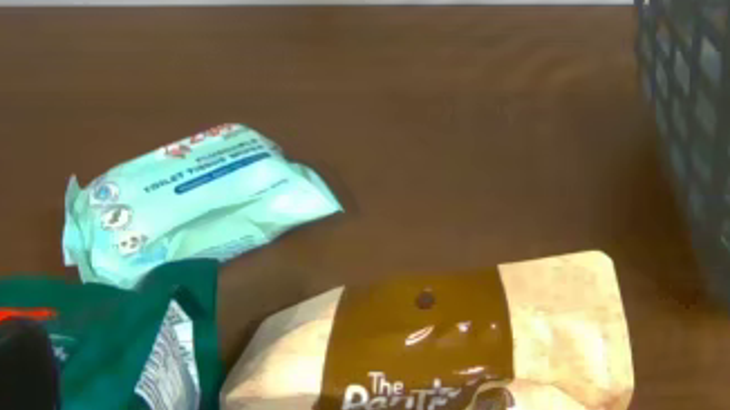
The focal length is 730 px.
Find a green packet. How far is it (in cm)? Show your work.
Location: (200, 200)
Edge pixels: (63, 250), (299, 164)
Size in the image = √((299 − 63)² + (250 − 164)²) = 251 px
Physical size ≈ 11.2 cm
Distance = focal length × physical size / size in the image = 730 × 11.2 / 251 = 32.6 cm
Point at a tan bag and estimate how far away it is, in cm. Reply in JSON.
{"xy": [428, 386], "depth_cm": 24.4}
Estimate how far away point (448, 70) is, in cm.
52.3
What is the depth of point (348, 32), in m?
0.583
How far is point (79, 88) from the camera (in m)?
0.510
